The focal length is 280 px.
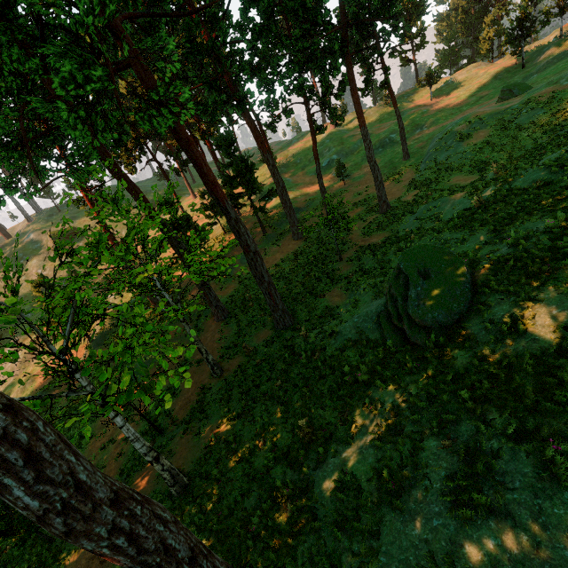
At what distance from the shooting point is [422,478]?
6.39m

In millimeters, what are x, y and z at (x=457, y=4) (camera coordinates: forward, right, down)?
(64250, 39253, -63146)

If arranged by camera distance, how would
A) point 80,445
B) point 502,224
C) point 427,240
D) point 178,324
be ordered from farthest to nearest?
point 178,324 → point 80,445 → point 427,240 → point 502,224

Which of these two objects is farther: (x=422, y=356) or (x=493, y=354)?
(x=422, y=356)

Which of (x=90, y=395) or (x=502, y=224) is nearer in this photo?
(x=90, y=395)

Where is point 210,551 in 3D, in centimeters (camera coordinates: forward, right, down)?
(594, -153, 560)

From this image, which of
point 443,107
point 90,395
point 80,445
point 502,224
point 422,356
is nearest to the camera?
point 90,395

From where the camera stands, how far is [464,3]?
199 feet

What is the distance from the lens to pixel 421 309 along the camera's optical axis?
33.0ft

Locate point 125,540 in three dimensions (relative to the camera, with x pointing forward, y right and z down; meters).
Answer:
(4.41, -2.46, 3.99)

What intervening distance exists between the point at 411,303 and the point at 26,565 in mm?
19971

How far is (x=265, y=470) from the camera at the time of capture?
1009cm

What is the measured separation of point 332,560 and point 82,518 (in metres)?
5.73

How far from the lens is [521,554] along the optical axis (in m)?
4.55

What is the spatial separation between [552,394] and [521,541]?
9.40 feet

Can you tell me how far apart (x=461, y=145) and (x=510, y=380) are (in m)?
28.7

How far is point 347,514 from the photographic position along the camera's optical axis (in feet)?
23.0

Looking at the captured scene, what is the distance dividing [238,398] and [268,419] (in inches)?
114

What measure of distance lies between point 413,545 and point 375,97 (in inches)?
3406

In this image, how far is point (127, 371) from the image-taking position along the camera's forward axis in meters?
6.00

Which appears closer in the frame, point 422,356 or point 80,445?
point 422,356

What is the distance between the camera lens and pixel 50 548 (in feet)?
40.5

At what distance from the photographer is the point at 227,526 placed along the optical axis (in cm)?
905
